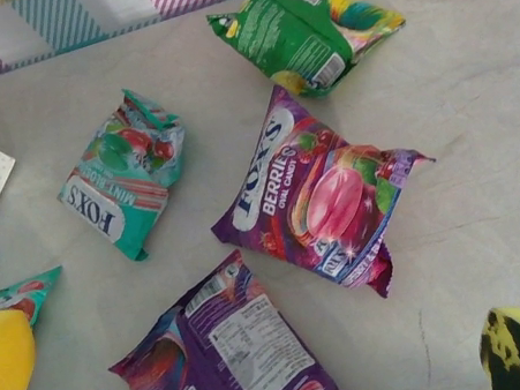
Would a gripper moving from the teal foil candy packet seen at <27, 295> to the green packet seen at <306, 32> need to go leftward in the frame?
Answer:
no
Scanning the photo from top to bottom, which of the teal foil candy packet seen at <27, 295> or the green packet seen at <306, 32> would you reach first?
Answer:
the green packet
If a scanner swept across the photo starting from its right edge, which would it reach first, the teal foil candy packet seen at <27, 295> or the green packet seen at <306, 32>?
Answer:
the green packet
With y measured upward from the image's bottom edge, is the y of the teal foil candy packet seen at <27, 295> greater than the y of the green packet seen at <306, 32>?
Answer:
no
